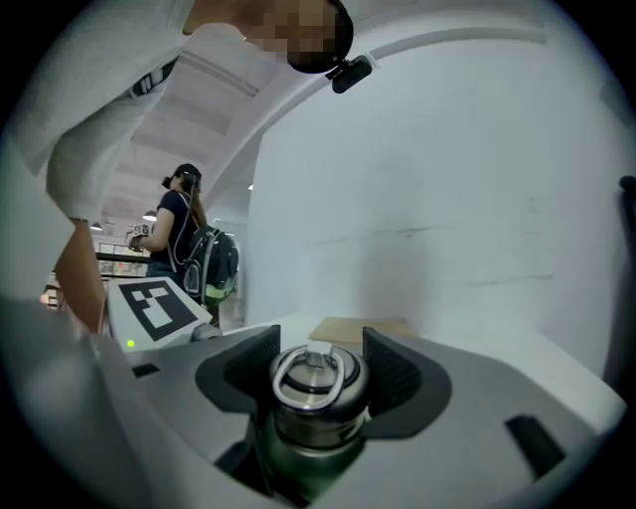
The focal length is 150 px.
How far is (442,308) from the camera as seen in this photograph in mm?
318

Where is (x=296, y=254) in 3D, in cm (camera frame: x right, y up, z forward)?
(-10.3, -0.4, 65.7)

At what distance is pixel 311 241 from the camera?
2.009 feet

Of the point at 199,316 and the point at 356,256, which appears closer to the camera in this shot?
the point at 199,316

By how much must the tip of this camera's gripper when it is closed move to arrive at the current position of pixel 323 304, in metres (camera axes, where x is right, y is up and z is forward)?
(0.020, -0.136, 0.439)

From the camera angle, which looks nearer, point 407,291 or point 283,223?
point 407,291

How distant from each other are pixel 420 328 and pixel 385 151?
0.58 metres

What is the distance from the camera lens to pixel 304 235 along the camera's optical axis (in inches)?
25.20

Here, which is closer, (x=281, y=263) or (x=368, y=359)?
(x=368, y=359)

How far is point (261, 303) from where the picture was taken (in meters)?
0.80

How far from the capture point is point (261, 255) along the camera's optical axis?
835 mm

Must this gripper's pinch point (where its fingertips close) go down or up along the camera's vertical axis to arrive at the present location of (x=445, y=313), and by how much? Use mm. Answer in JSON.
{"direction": "down", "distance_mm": 103}

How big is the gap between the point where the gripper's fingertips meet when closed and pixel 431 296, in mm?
389

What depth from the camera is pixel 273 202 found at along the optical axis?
81.6 centimetres

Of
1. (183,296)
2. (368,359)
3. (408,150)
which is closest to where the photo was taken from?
(368,359)

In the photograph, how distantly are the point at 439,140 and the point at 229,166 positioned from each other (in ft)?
6.41

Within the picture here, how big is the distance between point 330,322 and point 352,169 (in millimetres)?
534

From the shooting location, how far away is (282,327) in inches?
18.59

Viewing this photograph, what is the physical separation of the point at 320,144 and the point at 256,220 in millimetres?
586

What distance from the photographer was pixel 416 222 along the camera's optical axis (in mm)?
382

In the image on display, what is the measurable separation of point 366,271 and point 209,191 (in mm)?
2453

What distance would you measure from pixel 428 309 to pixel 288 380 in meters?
0.42

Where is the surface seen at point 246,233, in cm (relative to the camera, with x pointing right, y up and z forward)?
(-51.1, 14.7, 98.6)

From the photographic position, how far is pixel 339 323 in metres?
0.36

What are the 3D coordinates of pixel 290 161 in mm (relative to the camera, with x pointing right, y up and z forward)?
(-167, 528, 770)

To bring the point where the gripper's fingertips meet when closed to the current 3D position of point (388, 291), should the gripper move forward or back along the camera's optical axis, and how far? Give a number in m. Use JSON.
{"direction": "forward", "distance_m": 0.307}

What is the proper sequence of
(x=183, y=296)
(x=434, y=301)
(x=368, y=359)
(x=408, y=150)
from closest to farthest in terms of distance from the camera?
(x=368, y=359), (x=183, y=296), (x=434, y=301), (x=408, y=150)
